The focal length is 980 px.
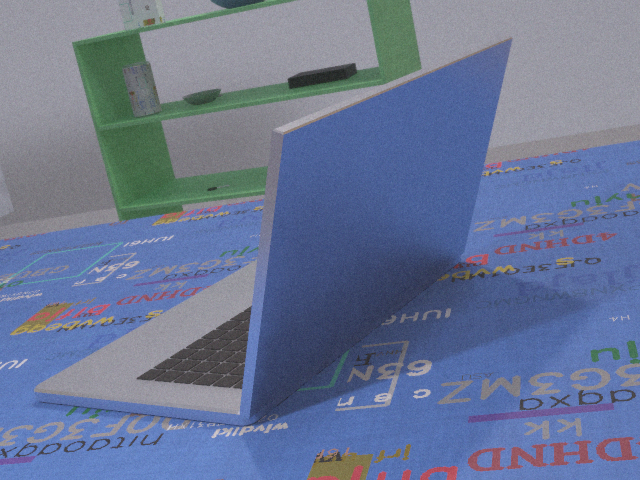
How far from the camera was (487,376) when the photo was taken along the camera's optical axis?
0.64 m

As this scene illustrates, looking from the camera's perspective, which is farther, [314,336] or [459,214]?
[459,214]

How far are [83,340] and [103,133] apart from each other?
1475 mm

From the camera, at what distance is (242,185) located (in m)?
2.30

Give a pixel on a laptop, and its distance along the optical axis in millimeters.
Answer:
(322, 252), 642 millimeters

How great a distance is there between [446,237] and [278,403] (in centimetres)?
24.4

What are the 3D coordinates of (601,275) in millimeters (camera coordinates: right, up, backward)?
(224, -28, -781)

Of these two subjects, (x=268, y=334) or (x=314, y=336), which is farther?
(x=314, y=336)

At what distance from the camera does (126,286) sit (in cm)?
104.4

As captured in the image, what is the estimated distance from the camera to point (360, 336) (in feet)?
2.46

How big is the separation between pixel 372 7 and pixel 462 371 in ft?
4.68

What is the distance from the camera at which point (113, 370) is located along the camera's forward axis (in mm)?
766

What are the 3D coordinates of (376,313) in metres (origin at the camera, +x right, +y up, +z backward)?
(0.044, -0.057, -0.761)

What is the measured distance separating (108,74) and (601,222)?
1.66m

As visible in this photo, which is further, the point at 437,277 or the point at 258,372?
the point at 437,277

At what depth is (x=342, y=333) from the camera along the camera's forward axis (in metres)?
0.72

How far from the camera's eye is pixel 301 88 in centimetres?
218.1

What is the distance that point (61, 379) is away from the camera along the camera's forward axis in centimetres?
77.0
